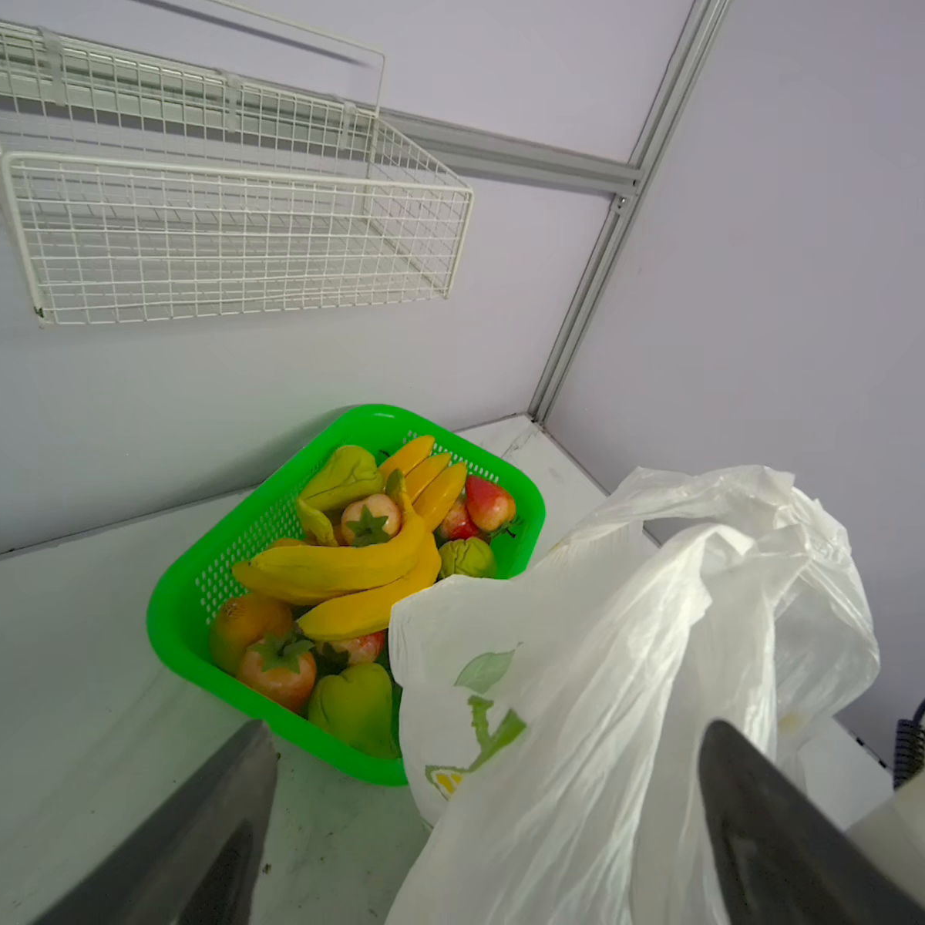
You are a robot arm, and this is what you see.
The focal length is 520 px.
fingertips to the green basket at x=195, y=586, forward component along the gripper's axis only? 28.1cm
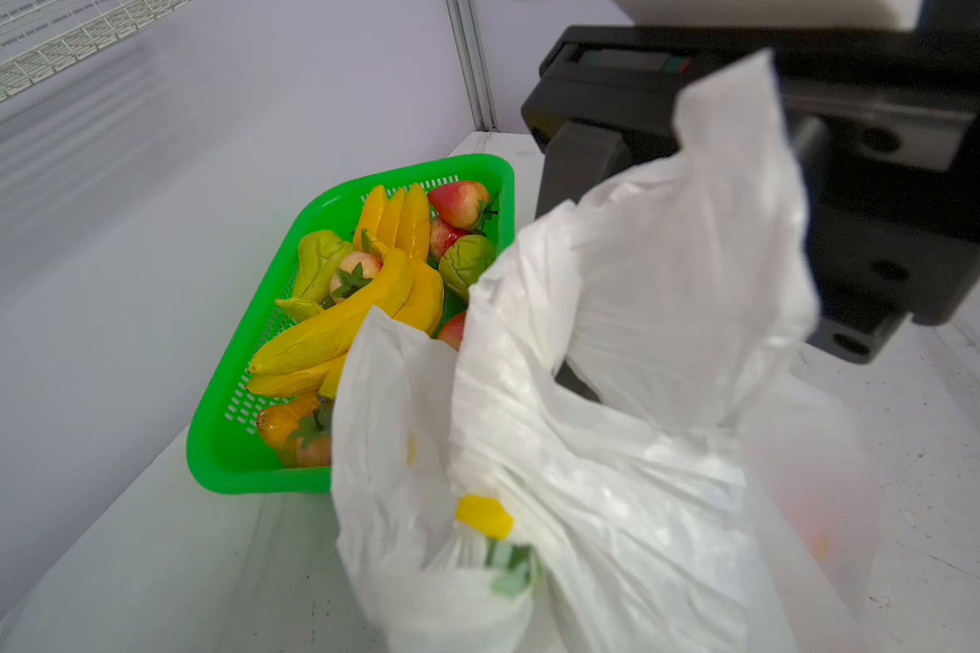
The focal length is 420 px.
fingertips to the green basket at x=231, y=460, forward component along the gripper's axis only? 19.9cm
